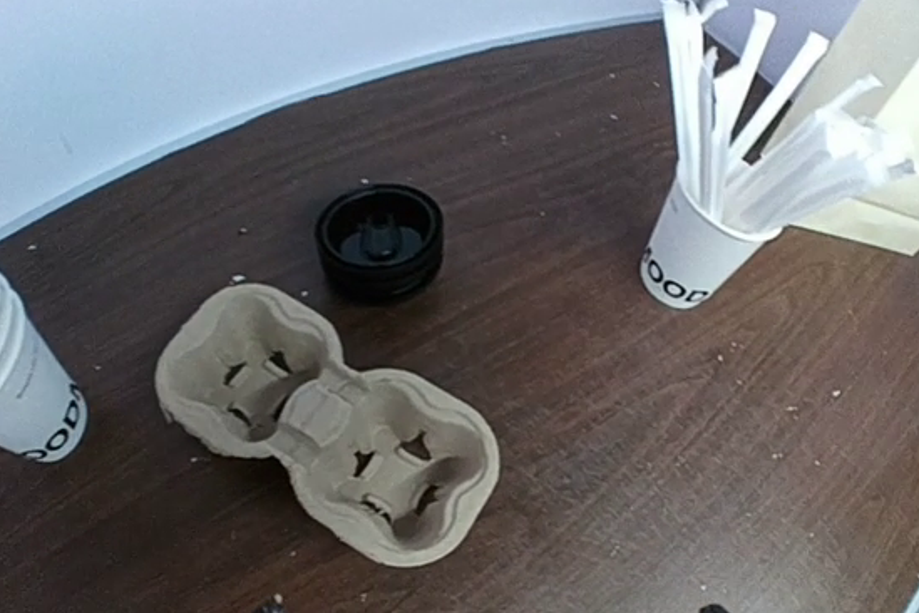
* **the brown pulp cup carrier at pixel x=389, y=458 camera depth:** 35 cm
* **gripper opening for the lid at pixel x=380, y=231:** 9 cm
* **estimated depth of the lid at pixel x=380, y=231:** 40 cm
